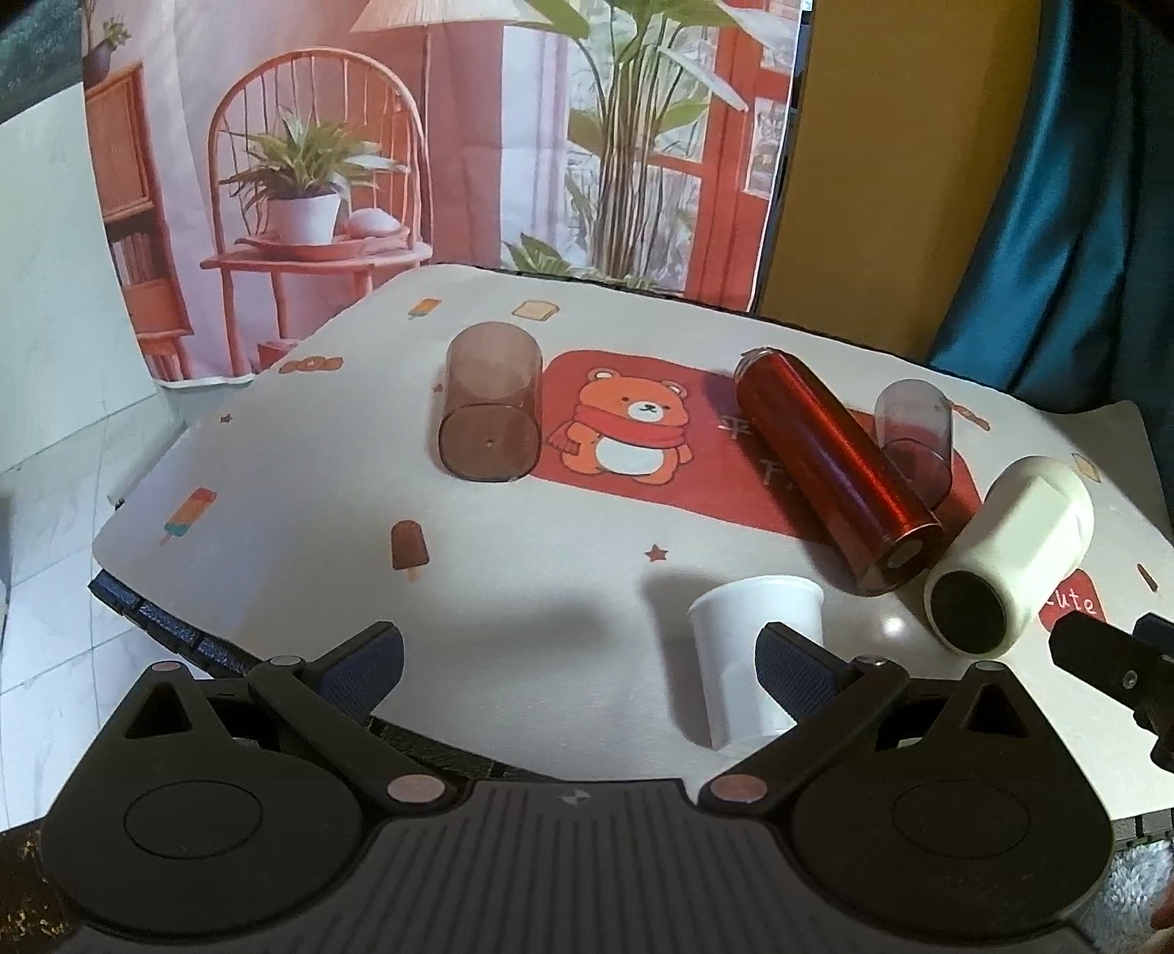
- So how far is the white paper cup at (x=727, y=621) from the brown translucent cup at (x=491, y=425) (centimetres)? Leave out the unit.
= 17.4
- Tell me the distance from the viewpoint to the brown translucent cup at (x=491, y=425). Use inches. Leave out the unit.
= 12.3
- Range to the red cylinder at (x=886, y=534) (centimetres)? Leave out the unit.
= 26.5
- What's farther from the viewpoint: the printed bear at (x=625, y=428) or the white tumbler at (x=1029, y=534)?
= printed bear
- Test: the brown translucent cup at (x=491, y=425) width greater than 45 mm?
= Yes.
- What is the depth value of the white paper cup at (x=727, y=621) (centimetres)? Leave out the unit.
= 21.7
